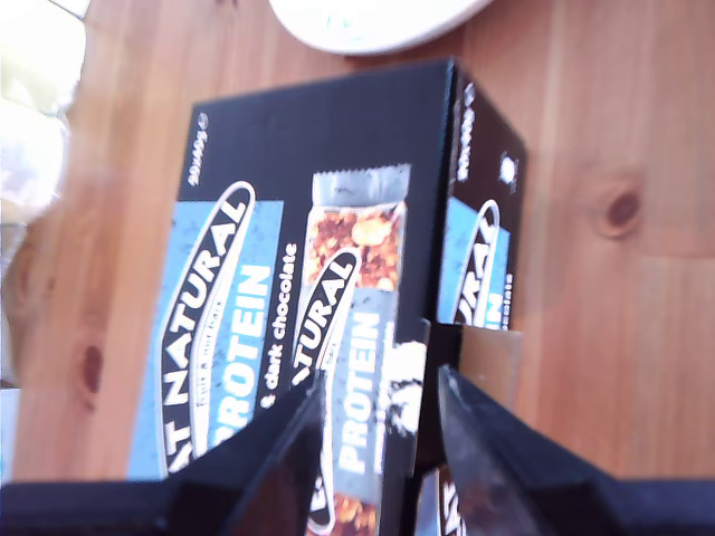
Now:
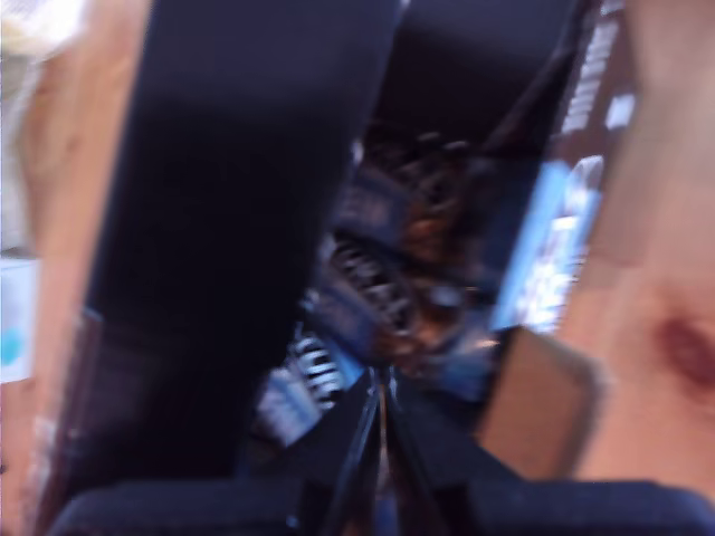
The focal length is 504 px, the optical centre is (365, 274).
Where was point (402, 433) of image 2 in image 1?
on the gripper
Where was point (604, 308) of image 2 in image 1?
hidden
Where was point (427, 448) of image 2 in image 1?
on the gripper
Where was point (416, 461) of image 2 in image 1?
on the gripper
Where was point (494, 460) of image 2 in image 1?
on the gripper
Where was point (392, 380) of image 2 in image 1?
on the gripper
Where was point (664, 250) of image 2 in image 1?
hidden
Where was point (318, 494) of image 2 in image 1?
on the gripper
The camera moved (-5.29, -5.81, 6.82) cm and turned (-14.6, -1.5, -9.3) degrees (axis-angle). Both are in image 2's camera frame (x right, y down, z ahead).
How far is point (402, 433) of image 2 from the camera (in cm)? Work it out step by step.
Match in image 1: it moves with the camera, so can't triangulate
Depth by eye ≈ 9.8 cm
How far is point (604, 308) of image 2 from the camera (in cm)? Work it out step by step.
Match in image 1: hidden, so can't triangulate
Depth by eye ≈ 19.5 cm
